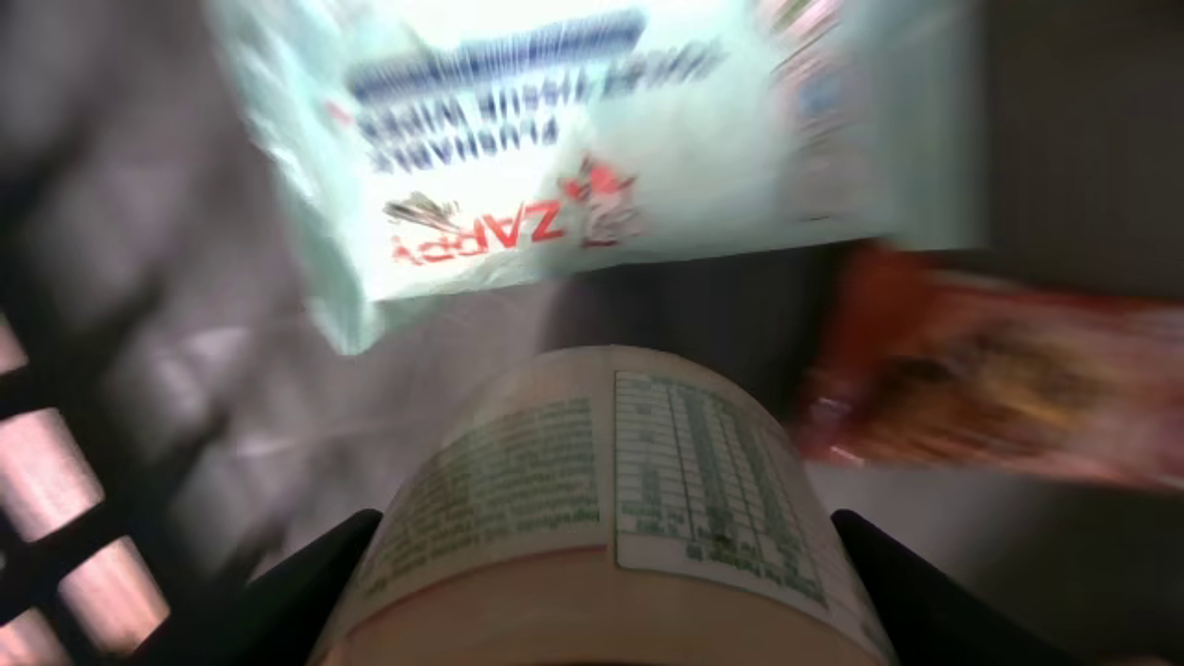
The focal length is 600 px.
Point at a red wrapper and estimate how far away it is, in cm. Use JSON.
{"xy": [985, 372], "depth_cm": 12.7}
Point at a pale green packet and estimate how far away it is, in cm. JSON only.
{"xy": [515, 141], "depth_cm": 10.3}
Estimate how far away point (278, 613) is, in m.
0.068
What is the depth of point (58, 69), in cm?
12.3
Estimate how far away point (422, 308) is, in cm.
12.1
